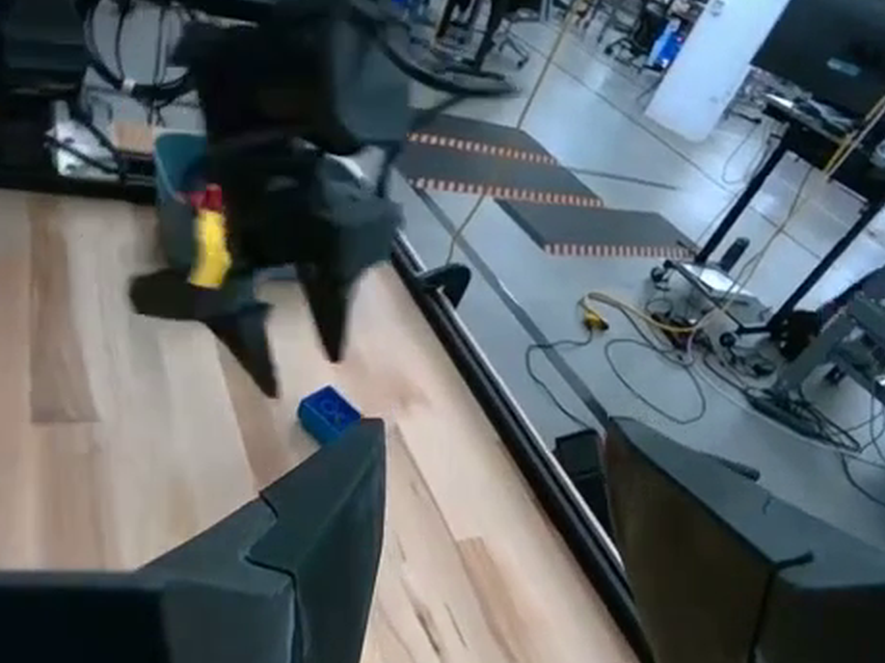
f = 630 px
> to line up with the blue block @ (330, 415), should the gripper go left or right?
left
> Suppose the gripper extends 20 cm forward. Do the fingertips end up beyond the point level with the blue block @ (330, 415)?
no
